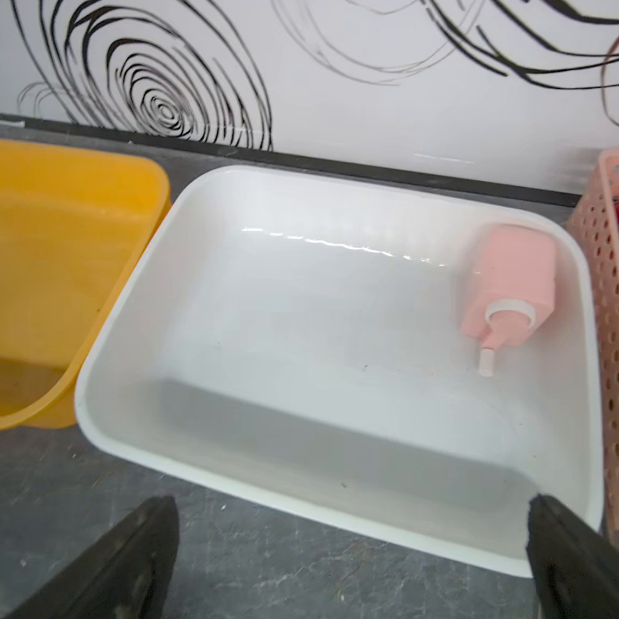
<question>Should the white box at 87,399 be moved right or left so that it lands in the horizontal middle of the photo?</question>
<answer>Right.</answer>
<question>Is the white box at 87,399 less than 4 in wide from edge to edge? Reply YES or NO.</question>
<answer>NO.</answer>
